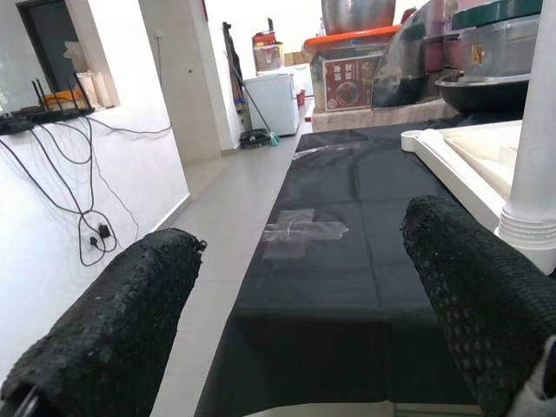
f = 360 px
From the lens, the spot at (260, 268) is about 42.9 centimetres away.
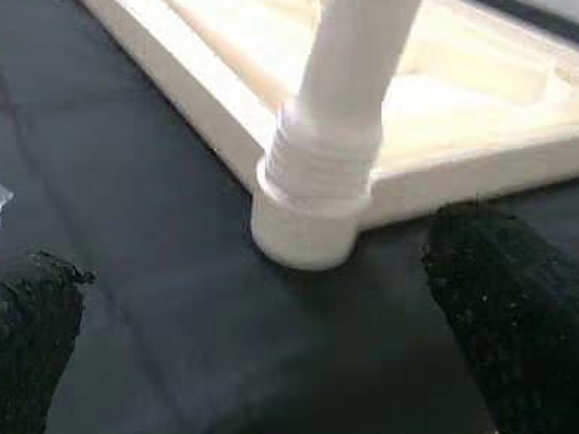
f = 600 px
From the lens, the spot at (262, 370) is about 24.1 centimetres away.
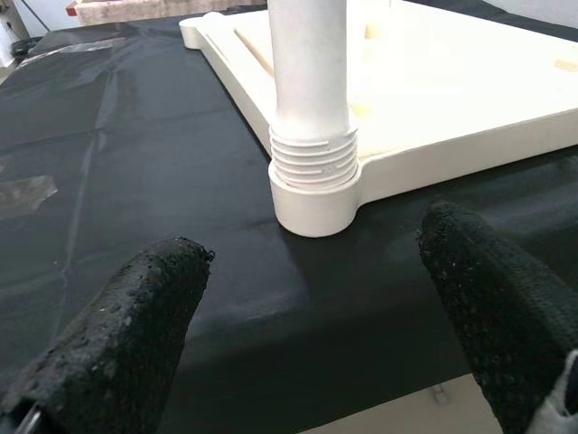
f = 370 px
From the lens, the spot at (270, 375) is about 18.3 centimetres away.
